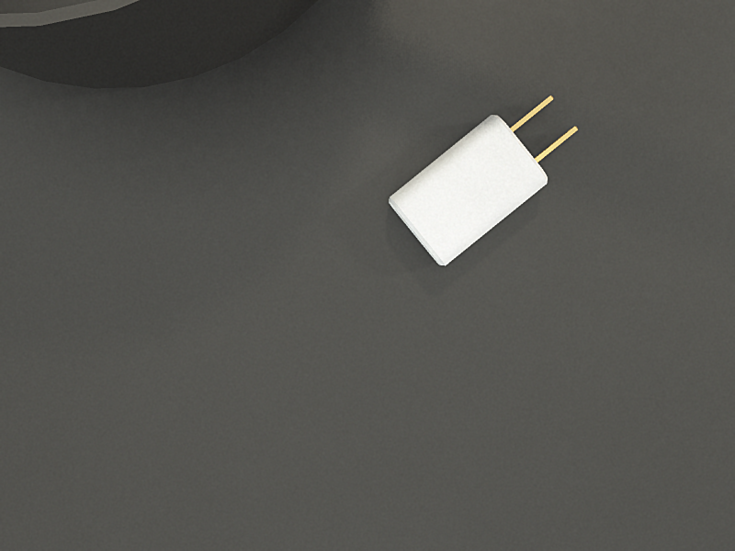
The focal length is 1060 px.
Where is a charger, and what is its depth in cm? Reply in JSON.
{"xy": [471, 187], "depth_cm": 33.8}
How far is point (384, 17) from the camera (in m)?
0.354
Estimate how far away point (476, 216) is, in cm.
33.8
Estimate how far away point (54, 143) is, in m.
0.356
